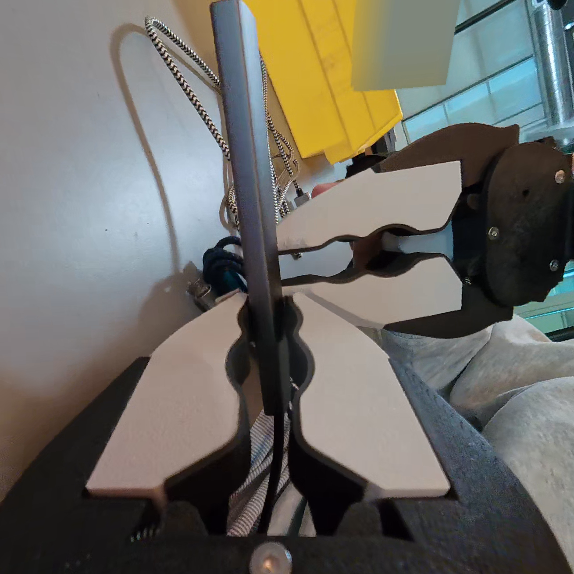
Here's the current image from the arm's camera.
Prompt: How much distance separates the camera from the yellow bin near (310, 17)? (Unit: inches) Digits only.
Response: 13.3

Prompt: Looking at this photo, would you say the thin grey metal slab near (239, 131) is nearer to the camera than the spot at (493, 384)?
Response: Yes.

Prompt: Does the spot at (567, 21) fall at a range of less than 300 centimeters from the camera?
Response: No.

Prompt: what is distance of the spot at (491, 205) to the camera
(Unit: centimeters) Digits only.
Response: 16.2

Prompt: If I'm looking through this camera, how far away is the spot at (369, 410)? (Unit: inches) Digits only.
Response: 3.0

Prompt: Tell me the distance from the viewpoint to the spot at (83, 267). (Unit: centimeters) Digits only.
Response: 11.7

